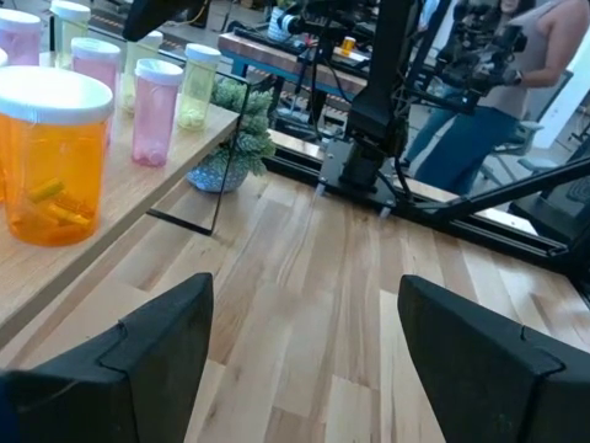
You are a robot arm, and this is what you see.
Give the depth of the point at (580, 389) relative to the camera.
53 mm.

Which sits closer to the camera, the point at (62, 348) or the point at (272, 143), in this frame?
The point at (62, 348).

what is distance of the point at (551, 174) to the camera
577 mm.

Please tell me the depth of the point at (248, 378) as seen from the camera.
322 mm.

